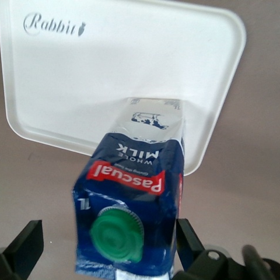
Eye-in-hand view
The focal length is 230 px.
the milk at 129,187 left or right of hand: Right
